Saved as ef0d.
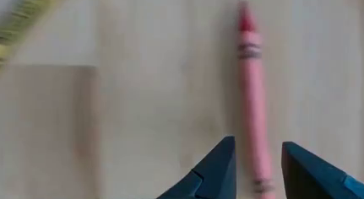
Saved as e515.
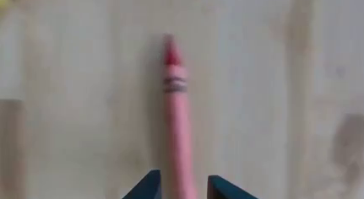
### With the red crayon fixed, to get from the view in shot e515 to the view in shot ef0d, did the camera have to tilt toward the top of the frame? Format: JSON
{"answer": "no"}

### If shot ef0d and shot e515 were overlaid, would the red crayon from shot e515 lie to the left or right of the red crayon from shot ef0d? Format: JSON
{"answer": "left"}

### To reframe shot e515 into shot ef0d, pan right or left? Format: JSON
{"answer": "left"}

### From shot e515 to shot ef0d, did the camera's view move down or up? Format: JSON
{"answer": "down"}

